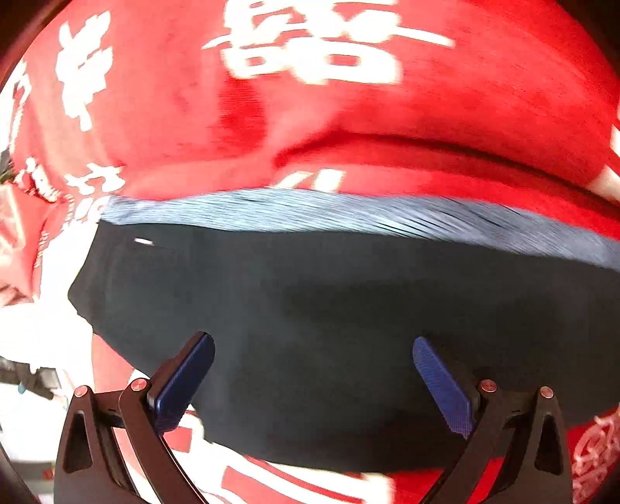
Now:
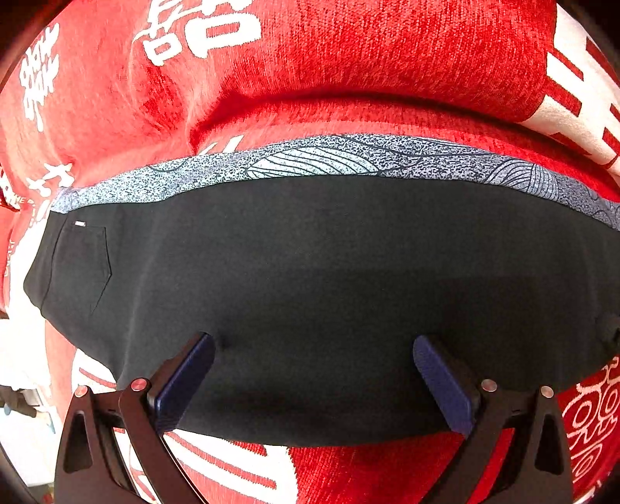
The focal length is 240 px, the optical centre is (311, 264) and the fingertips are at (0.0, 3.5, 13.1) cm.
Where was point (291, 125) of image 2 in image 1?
[395, 169]
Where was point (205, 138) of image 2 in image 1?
[291, 163]
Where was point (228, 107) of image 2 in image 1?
[328, 138]
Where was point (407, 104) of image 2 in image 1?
[497, 162]
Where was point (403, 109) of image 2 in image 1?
[493, 166]
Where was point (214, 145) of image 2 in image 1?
[306, 175]
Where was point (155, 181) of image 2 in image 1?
[241, 211]
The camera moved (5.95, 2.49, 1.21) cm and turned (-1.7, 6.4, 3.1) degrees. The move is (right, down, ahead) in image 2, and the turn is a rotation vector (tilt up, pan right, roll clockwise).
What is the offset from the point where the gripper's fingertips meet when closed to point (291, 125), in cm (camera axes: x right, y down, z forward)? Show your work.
Same point in image 1: (395, 169)
Lens distortion: too large to triangulate
Depth ≈ 16.6 cm
Right of the camera ≈ -1.6 cm
Down from the camera ≈ -10.9 cm
Offset = (right, down, depth) − fingertips = (-1.6, -10.9, 16.6) − (0.0, 3.5, 13.1) = (-1.6, -14.4, 3.5) cm
Between the fingers? no
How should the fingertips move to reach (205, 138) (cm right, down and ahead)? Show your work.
Same point in image 1: (291, 163)
Lens distortion: too large to triangulate
Depth ≈ 19.9 cm
Right of the camera ≈ -10.6 cm
Down from the camera ≈ -12.6 cm
Offset = (right, down, depth) − fingertips = (-10.6, -12.6, 19.9) − (0.0, 3.5, 13.1) = (-10.6, -16.1, 6.8) cm
Between the fingers? no
